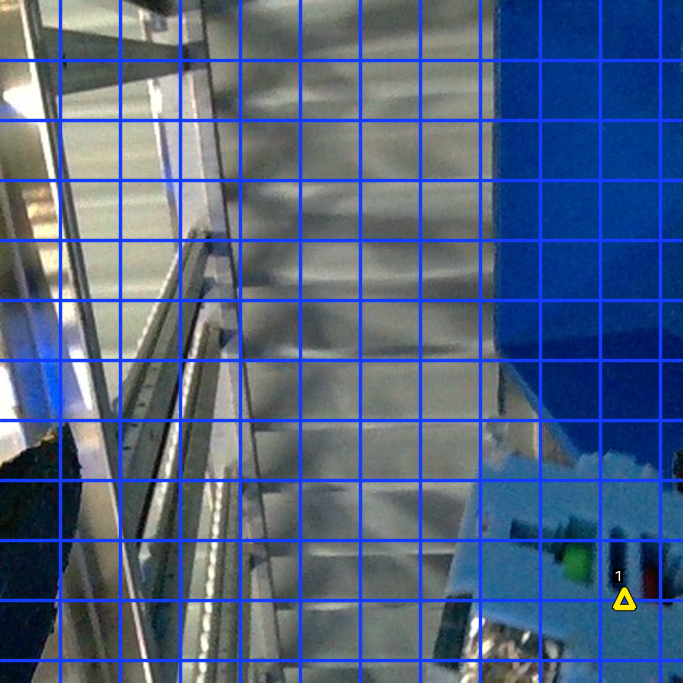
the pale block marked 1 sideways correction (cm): 2 right
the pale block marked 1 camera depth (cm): 7
